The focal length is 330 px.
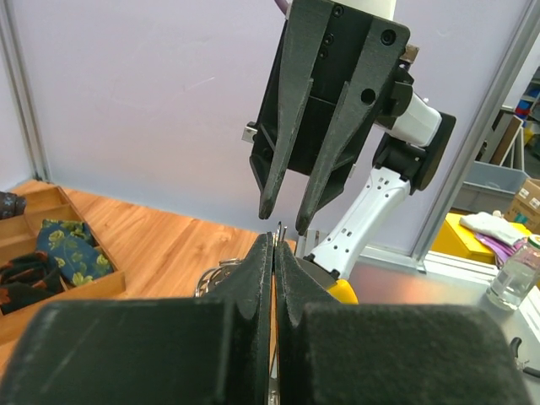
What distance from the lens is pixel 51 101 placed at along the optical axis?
79.3 cm

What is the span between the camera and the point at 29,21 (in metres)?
0.708

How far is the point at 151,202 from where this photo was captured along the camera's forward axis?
89.1 centimetres

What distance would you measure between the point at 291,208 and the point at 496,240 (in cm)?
80.3

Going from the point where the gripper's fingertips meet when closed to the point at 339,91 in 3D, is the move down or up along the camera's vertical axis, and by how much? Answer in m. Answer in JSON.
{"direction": "up", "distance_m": 0.086}

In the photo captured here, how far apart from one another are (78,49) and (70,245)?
445 millimetres

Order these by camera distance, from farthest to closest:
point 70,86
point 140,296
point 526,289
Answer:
point 70,86
point 526,289
point 140,296

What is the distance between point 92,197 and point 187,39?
45.2 centimetres

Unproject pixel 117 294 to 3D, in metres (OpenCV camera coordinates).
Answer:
(-0.282, 0.160, 0.585)

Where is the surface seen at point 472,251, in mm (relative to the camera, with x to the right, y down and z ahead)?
(658, 154, 1088)

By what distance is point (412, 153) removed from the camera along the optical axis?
0.517 m

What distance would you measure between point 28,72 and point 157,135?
0.330 m

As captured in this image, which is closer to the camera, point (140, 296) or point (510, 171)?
point (140, 296)

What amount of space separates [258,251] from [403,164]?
1.502ft

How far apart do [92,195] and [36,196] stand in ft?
0.418

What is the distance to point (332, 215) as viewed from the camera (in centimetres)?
83.3

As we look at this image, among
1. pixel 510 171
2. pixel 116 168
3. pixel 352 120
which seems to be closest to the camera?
pixel 352 120

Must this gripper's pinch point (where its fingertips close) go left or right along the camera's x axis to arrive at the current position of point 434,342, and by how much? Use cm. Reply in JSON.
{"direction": "right", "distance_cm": 1.6}

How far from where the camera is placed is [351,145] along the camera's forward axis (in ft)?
0.645

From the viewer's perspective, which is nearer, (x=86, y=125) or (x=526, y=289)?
(x=526, y=289)

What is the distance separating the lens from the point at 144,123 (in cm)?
78.3

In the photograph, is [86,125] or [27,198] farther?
[86,125]

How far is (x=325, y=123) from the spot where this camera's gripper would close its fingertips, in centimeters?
9.4

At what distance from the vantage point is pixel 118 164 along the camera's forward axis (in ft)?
2.788

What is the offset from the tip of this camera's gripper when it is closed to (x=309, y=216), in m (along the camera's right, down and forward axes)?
(0.017, -0.013, 0.007)

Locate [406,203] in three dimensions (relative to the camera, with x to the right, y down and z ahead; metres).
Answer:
(0.306, -0.004, 0.768)

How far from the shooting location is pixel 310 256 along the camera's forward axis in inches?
20.13
